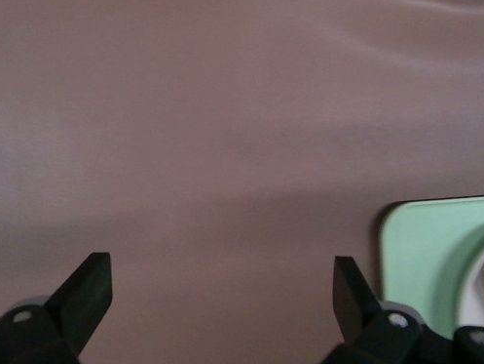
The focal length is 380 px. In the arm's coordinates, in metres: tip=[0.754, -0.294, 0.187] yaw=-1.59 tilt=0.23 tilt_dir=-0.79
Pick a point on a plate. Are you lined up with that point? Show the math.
Plate: pixel (478, 310)
Where the gripper would land: (203, 218)
Offset right in the picture ≈ 0.268 m
Offset up in the picture ≈ -0.099 m
Picture right, in the arm's axes = (cos(yaw), sin(yaw)) = (cos(-1.59), sin(-1.59)) = (-0.019, -1.000)
Picture up, in the arm's axes = (-sin(yaw), cos(yaw)) = (1.000, -0.019)
Move = offset right · picture right + offset up · picture up = 0.268 · (-0.019, -1.000) + (-0.099) · (1.000, -0.019) = (-0.104, -0.266) m
Goal = tip + move = (0.754, -0.294) + (-0.104, -0.266) = (0.650, -0.560) m
Distance to move = √((-0.104)² + (-0.266)²) = 0.286 m
Lined up (within 0.02 m)? 0.286 ≥ 0.02, so no
